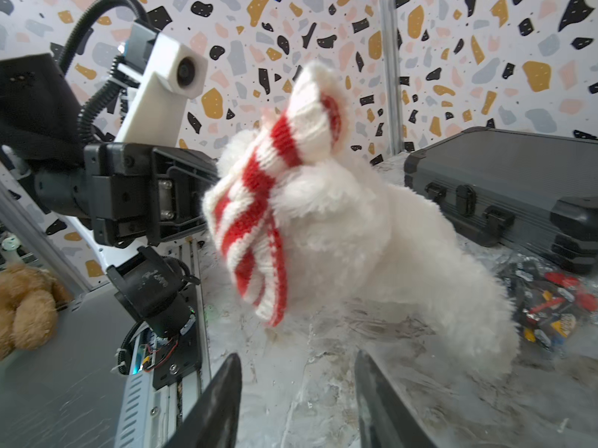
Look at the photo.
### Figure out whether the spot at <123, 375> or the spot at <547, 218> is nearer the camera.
The closer one is the spot at <547, 218>.

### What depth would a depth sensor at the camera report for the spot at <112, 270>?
35.7cm.

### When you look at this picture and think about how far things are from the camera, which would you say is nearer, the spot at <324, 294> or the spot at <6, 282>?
The spot at <324, 294> is nearer the lens.

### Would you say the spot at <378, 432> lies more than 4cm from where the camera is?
yep

